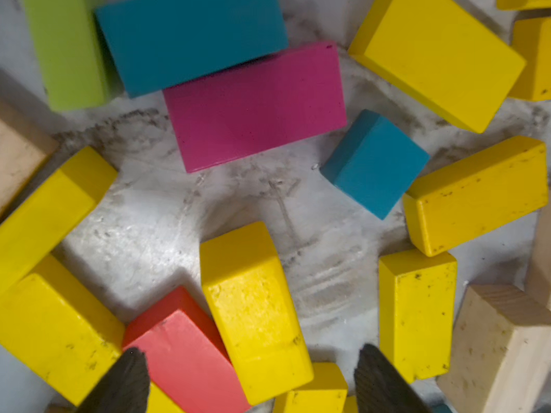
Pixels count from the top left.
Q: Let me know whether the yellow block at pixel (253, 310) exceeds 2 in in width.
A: nope
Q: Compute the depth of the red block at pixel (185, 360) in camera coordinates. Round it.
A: around 0.14 m
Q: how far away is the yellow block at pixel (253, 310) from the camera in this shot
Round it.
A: around 0.13 m
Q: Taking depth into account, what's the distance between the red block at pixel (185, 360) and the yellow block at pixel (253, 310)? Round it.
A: around 0.04 m
